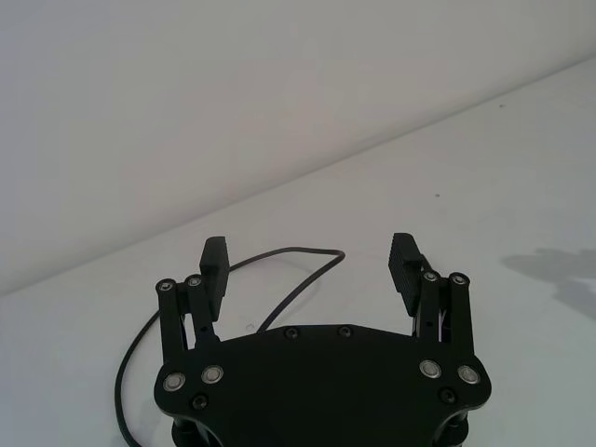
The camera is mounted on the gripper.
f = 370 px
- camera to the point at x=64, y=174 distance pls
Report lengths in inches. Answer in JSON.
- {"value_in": 17.0}
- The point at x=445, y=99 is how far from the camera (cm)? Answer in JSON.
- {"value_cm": 62.8}
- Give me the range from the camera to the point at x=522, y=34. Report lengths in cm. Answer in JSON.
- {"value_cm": 62.8}
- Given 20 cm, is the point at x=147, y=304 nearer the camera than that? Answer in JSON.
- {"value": false}
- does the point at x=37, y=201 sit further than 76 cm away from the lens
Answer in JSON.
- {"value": false}
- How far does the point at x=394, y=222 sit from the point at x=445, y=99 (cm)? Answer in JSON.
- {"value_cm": 31.1}
